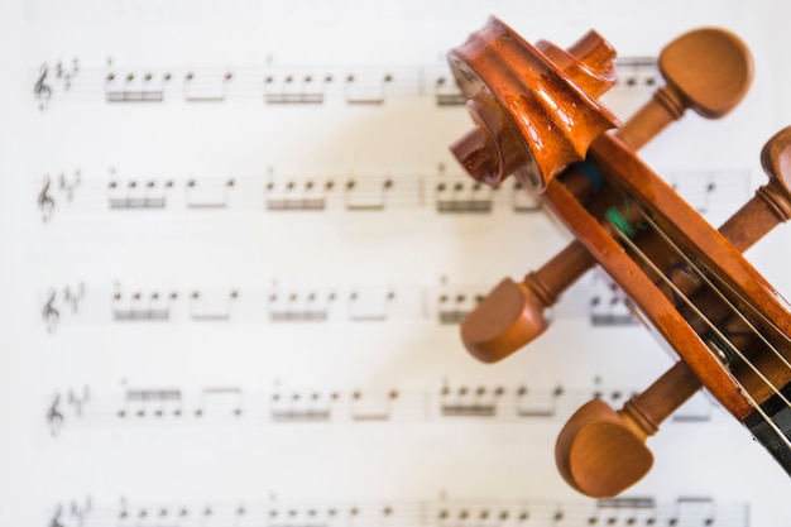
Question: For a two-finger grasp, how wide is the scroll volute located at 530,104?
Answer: 4.2cm.

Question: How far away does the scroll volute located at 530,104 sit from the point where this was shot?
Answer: 23.6cm.

